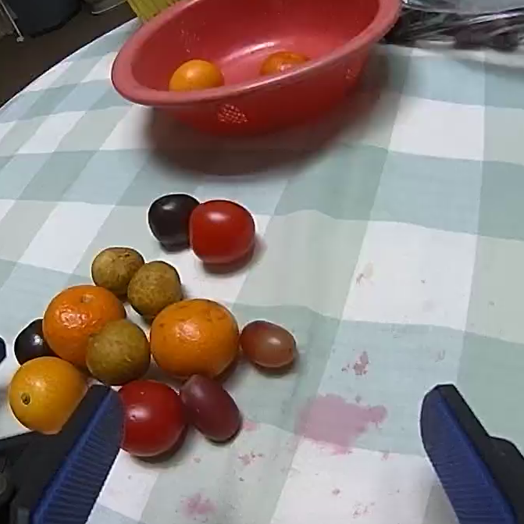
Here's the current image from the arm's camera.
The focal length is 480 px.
Q1. If the image were rotated 180 degrees, which side of the faint pink stain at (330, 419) would the red tomato at (222, 229) be on, left or right?
A1. Right

Q2. Shifting the faint pink stain which way, right or left in the camera view, would widen the horizontal gap between it and the red tomato at (222, 229)?
A2. Right

